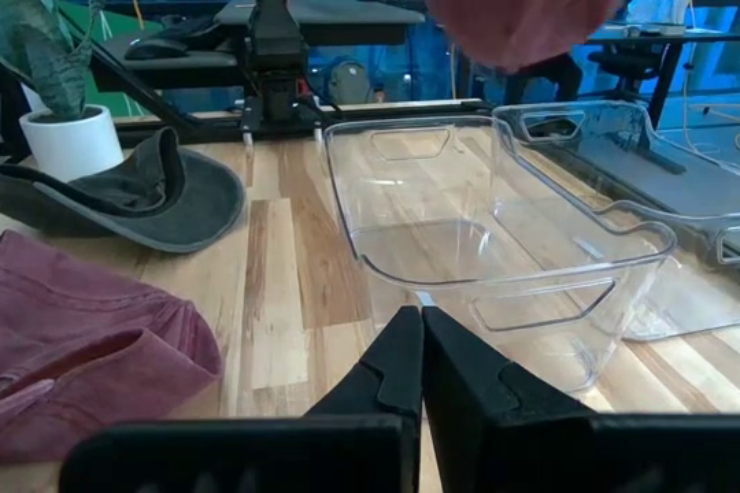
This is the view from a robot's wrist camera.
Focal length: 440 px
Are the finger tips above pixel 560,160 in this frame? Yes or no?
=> No.
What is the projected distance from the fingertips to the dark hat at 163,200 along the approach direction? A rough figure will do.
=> 36cm forward.
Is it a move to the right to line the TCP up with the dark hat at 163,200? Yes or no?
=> No
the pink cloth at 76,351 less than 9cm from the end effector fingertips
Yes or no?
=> No
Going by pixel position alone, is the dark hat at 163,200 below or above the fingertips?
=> Above.
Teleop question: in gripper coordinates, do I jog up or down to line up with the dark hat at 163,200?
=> Down.
